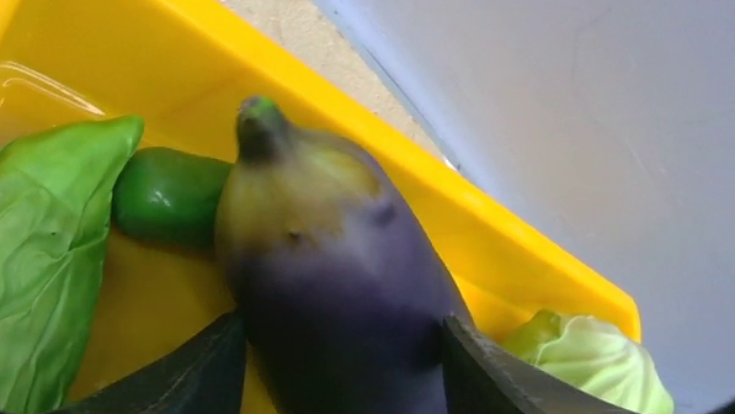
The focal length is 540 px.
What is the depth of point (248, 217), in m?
0.12
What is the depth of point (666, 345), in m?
0.47
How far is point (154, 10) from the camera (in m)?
0.13
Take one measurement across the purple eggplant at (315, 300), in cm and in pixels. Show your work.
Actual span ≈ 5.0 cm
Edges: (247, 335), (430, 244)
Apparent span = √((430 − 247)² + (335 − 244)²) = 204 px
